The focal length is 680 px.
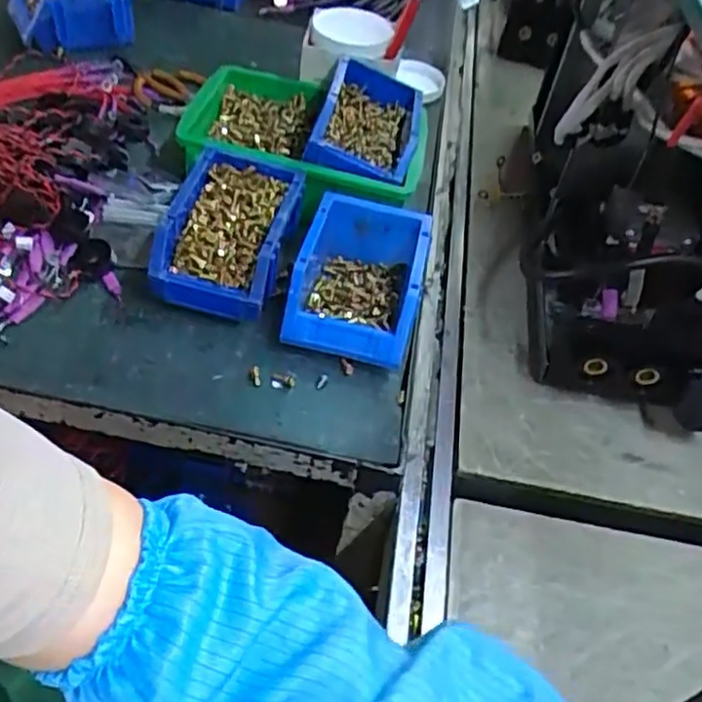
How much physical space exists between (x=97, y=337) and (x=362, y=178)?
29.5cm

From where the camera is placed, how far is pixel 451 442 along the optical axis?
1.944 feet

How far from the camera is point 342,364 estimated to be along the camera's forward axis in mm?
590

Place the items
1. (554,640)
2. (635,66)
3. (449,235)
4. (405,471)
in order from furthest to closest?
(449,235)
(635,66)
(405,471)
(554,640)

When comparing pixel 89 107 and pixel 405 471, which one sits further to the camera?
pixel 89 107

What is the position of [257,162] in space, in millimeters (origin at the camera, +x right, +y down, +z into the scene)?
(-91, -184, 657)

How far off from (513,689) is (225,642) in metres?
0.131

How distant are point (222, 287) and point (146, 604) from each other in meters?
0.362

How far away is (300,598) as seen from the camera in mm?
294

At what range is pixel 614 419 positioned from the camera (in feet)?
2.039

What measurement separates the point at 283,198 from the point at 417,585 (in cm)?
37.2

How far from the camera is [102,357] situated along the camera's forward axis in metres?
0.566

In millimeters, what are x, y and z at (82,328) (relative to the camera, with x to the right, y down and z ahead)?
(-233, -20, 586)

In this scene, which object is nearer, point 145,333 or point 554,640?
point 554,640

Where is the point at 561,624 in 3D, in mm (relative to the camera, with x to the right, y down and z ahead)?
(152, 197, 487)

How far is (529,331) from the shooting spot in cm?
66.5

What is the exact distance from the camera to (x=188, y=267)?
589mm

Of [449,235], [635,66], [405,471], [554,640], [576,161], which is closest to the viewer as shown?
[554,640]

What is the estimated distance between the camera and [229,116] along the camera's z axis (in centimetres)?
74.8

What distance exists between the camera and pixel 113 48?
0.867 metres

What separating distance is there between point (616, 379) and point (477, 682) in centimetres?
38.1

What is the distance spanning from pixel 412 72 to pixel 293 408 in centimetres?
66.3
